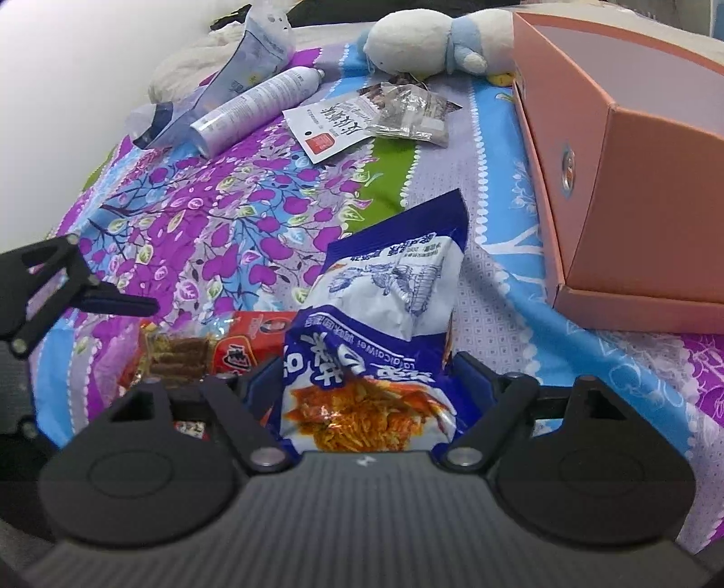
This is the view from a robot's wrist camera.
### is the red pack at pixel 212,348 more distant from the lens than the pink box at pixel 642,180
Yep

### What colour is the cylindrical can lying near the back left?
The can is mostly white.

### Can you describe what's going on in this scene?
A gripper is positioned over shiny food packets lying on a brightly patterned cloth. An open box stands to the right, and farther back there are a white cylindrical can, some small packets and a plush toy. A second dark mechanical part reaches in from the left.

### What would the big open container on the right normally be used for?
Storing or carrying things

